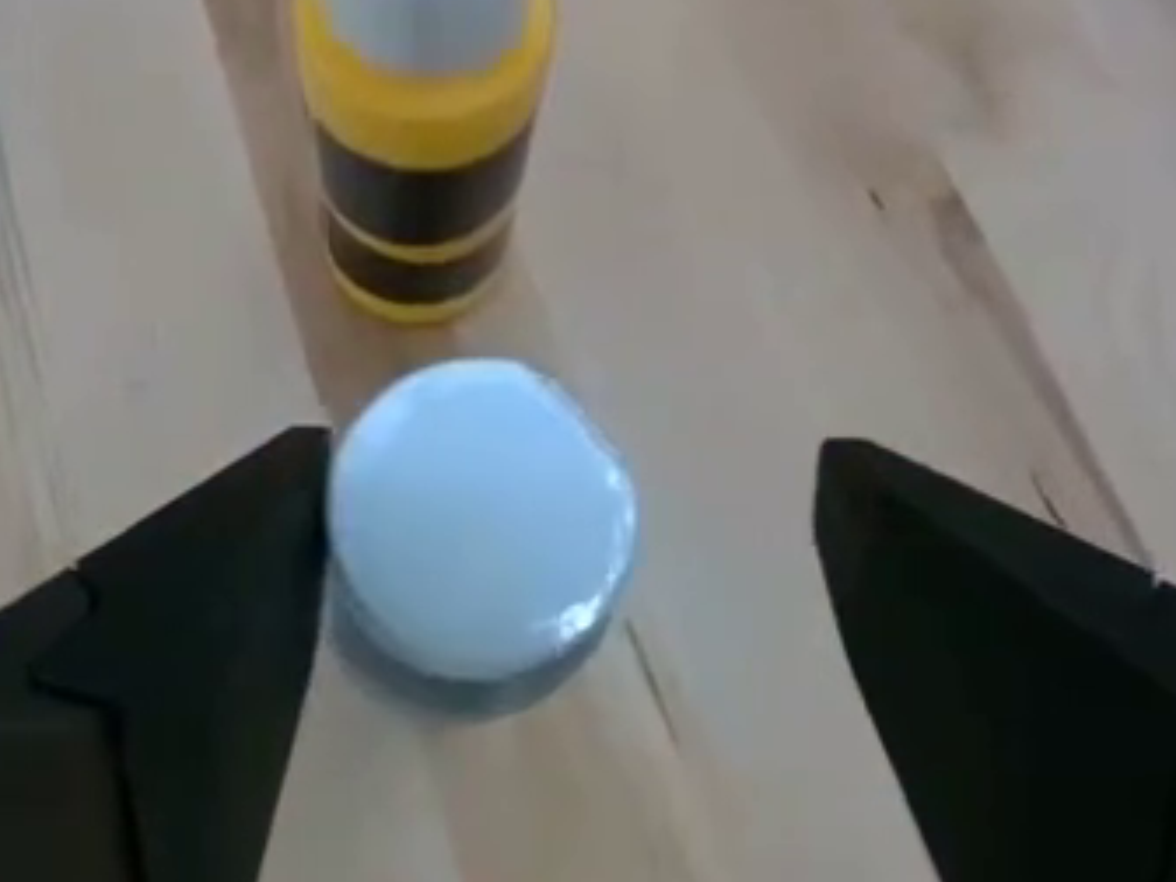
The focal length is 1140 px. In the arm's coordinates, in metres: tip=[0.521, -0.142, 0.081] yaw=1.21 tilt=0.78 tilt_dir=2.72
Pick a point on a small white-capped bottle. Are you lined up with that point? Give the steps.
Small white-capped bottle: at (474, 519)
Where the gripper would land if lowered straight down: (584, 480)
Gap right in the image ≈ -0.011 m
Gap up in the image ≈ -0.006 m
Image right, in the arm's axes = (cos(yaw), sin(yaw)) = (cos(1.21), sin(1.21)) = (0.353, 0.936)
Image up, in the arm's axes = (-sin(yaw), cos(yaw)) = (-0.936, 0.353)
Move = gap right · image right + gap up · image up = -0.011 · (0.353, 0.936) + (-0.006) · (-0.936, 0.353) = (0.002, -0.012) m
Goal = tip + move = (0.521, -0.142) + (0.002, -0.012) = (0.523, -0.154) m
Length of the move = √(0.002² + (-0.012)²) = 0.012 m
Lined up (within 0.02 m)? 0.012 < 0.02, so yes
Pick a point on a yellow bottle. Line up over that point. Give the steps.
Yellow bottle: at (418, 85)
Where the gripper would land if lowered straight down: (584, 480)
Gap right in the image ≈ -0.017 m
Gap up in the image ≈ 0.050 m
Image right, in the arm's axes = (cos(yaw), sin(yaw)) = (cos(1.21), sin(1.21)) = (0.353, 0.936)
Image up, in the arm's axes = (-sin(yaw), cos(yaw)) = (-0.936, 0.353)
Move = gap right · image right + gap up · image up = -0.017 · (0.353, 0.936) + 0.050 · (-0.936, 0.353) = (-0.053, 0.002) m
Goal = tip + move = (0.521, -0.142) + (-0.053, 0.002) = (0.468, -0.140) m
Length of the move = √((-0.053)² + 0.002²) = 0.053 m
Lined up already (within 0.02 m)? 0.053 ≥ 0.02, so no
